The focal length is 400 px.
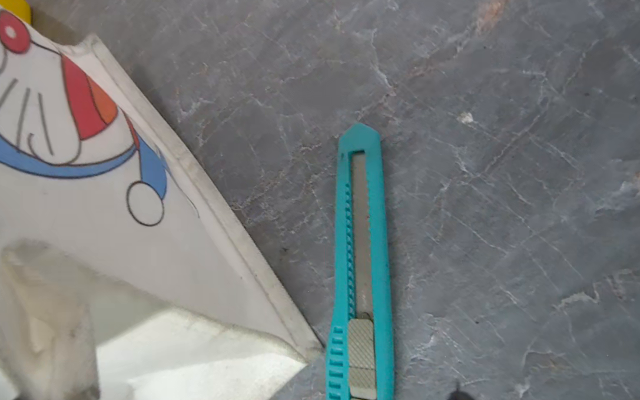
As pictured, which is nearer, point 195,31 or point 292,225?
point 292,225

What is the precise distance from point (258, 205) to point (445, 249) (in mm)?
113

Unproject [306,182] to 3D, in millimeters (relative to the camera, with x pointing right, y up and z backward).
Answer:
(-11, 11, -255)

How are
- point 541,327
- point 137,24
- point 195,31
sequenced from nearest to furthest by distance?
1. point 541,327
2. point 195,31
3. point 137,24

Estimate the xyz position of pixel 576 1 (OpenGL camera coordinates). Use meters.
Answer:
(0.120, 0.090, -0.224)

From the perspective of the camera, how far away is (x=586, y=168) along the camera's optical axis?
0.683 ft

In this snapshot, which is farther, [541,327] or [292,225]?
[292,225]

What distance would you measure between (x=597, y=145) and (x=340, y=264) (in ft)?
0.410

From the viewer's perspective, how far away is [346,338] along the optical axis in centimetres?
21.5

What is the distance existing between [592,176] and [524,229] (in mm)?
34

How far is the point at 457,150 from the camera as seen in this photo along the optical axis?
229mm

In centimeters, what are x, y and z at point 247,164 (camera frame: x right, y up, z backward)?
(-5.2, 2.4, -27.3)

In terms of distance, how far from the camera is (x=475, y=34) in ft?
0.781

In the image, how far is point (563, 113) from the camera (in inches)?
8.49

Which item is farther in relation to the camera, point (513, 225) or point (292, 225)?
point (292, 225)

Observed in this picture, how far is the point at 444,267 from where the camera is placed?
0.220 meters

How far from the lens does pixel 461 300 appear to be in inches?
8.41

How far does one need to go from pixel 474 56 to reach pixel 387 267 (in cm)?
11.5

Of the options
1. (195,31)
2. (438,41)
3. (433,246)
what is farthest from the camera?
(195,31)

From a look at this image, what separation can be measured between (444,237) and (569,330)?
0.060 meters

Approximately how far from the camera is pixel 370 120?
24.9 cm

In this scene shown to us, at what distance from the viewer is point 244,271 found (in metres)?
0.243
